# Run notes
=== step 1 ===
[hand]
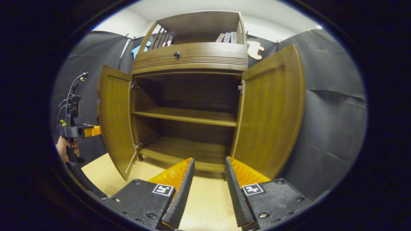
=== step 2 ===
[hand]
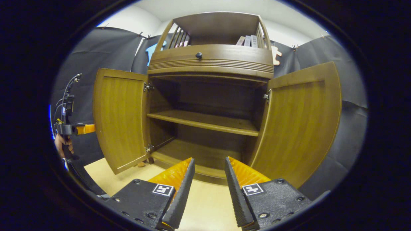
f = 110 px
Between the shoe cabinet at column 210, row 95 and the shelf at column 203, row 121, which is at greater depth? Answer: the shoe cabinet
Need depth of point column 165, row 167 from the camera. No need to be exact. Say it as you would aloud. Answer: five hundred seventy-eight millimetres
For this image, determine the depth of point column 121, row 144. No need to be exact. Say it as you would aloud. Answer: three hundred thirty-six millimetres
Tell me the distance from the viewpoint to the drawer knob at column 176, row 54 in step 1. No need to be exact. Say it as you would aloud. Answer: three hundred fifty-four millimetres
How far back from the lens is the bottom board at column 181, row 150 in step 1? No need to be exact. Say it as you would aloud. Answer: six hundred thirty-seven millimetres
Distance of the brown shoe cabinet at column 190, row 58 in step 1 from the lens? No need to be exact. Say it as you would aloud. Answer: three hundred sixty-four millimetres
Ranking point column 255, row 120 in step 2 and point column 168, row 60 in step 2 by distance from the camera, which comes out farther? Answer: point column 255, row 120 in step 2
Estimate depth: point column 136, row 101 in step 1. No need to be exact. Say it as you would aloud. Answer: four hundred seventy-two millimetres
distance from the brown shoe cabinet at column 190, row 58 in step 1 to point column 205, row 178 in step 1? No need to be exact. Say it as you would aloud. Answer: six hundred ninety-two millimetres
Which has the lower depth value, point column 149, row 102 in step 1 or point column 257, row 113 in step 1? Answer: point column 257, row 113 in step 1
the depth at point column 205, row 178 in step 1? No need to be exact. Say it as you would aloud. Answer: five hundred twenty-four millimetres
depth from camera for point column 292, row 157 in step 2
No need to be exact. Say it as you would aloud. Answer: one hundred forty-four millimetres
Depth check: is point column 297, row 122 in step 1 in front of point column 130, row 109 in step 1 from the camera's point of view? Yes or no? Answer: yes
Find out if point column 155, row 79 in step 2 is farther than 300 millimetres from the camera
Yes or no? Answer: yes
